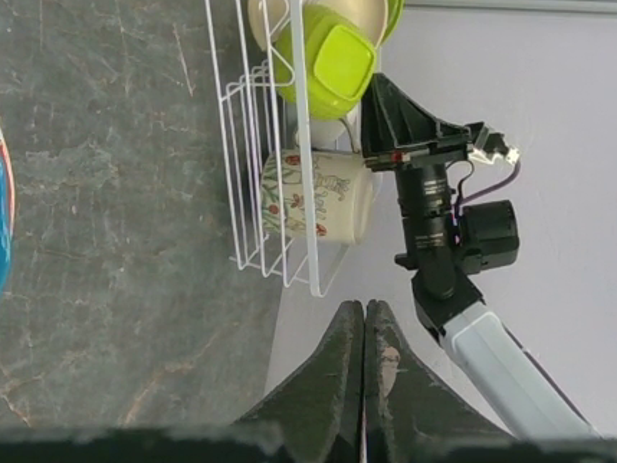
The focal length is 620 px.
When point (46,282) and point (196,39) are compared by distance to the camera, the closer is point (46,282).
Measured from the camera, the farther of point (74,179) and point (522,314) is point (522,314).
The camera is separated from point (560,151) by 86.9 cm.
